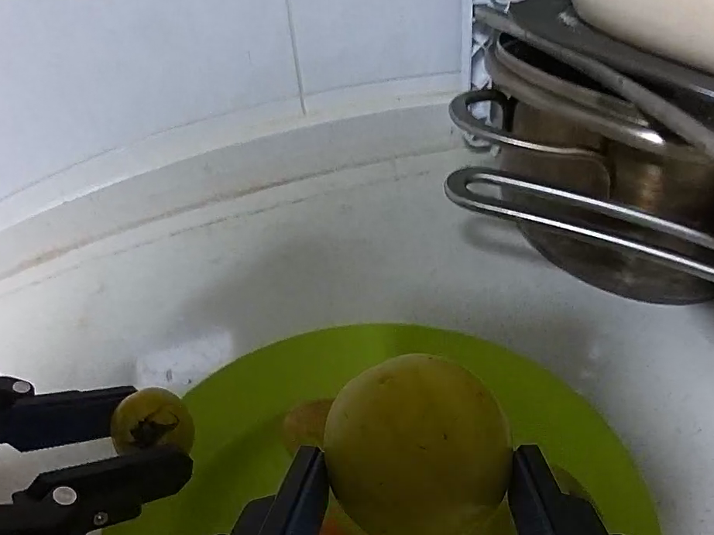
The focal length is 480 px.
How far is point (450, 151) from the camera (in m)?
0.368
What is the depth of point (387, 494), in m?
0.104
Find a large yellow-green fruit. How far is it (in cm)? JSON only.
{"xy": [417, 454], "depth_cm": 10.3}
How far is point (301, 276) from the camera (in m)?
0.277
